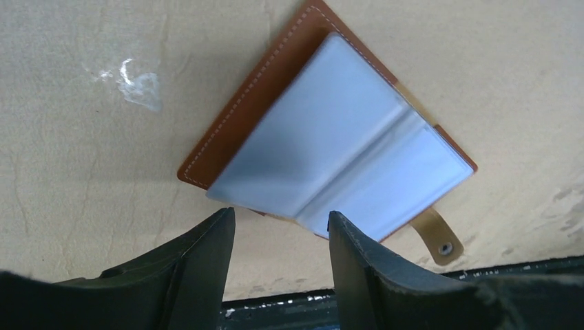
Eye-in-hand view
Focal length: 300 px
The range offset of pixel 529,105 beyond pixel 80,149 is 1.8 inches.
Pixel 359,293 sits 3.3 inches from the camera.
Compared with pixel 102,148, pixel 303,247 is farther from the lens by 3.2 inches.
